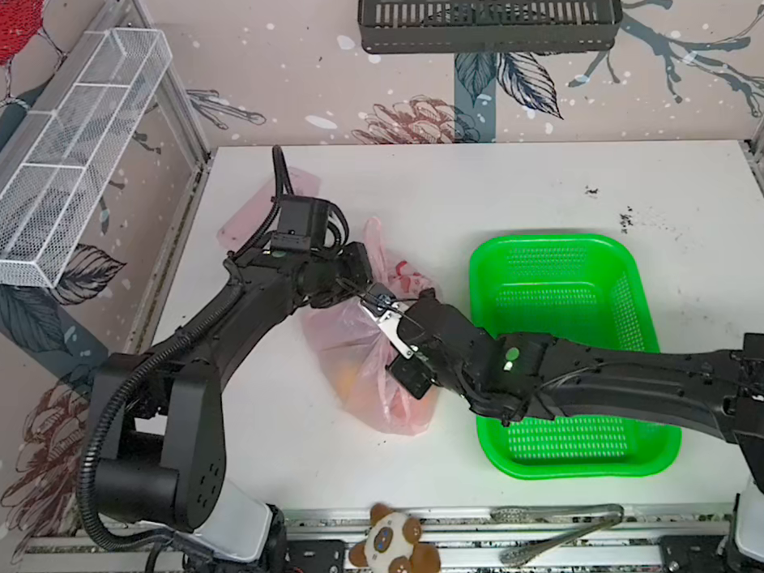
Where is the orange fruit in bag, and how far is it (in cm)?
(345, 383), 85.9 cm
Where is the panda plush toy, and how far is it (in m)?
(393, 547), 0.738 m
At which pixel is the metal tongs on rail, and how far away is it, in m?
(518, 514), 0.804 m
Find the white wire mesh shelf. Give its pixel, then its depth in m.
(28, 237), 0.714 m
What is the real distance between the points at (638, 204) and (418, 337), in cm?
69.9
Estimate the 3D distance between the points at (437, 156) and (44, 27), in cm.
71.3
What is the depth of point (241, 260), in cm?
65.7
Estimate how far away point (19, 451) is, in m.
0.767
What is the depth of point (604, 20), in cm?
96.2
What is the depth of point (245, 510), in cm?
60.8
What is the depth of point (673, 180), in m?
1.210
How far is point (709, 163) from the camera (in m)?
1.232
